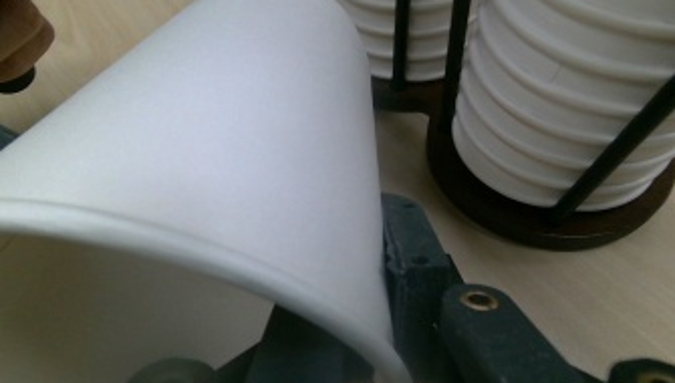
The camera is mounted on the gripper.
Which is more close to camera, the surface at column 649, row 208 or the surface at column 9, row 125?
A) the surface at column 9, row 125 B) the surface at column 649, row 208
B) the surface at column 649, row 208
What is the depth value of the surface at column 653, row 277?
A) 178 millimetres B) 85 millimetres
A) 178 millimetres
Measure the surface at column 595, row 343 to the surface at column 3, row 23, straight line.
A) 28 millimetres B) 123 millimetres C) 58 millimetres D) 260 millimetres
D) 260 millimetres
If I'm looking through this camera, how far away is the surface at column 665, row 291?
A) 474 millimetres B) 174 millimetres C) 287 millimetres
B) 174 millimetres
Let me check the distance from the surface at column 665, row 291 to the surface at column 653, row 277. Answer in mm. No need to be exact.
7 millimetres
